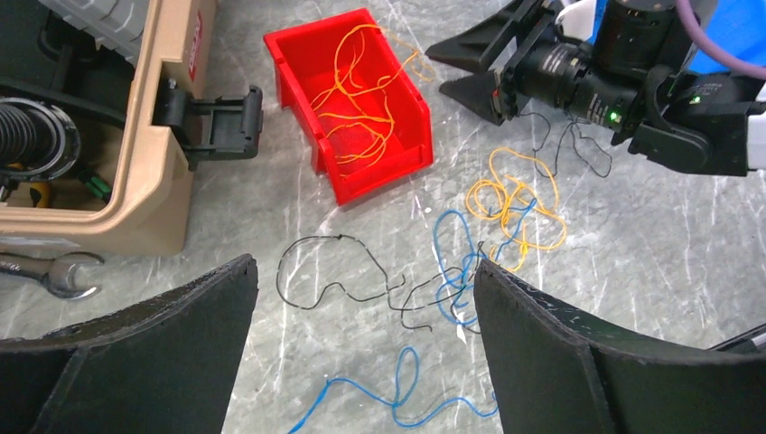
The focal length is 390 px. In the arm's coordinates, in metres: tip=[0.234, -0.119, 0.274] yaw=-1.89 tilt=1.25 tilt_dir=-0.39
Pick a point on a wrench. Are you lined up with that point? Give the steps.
Wrench: at (51, 271)
Spot straight below the gripper: (318, 324)
Gap right in the picture ≈ -0.247 m
Gap up in the picture ≈ 0.037 m
Picture right, in the arm's axes = (cos(yaw), sin(yaw)) = (cos(-1.89), sin(-1.89)) = (-0.314, -0.949)
Picture up, in the arm's axes = (-sin(yaw), cos(yaw)) = (0.949, -0.314)
Move = gap right * picture right + gap up * picture up = -0.247 * (-0.314, -0.949) + 0.037 * (0.949, -0.314) = (0.113, 0.223) m
Goal = tip + move = (0.234, -0.119) + (0.113, 0.223) = (0.347, 0.104) m
Distance to move = sqrt(0.113^2 + 0.223^2) = 0.250 m
Lined up (within 0.02 m)? 0.250 >= 0.02, so no
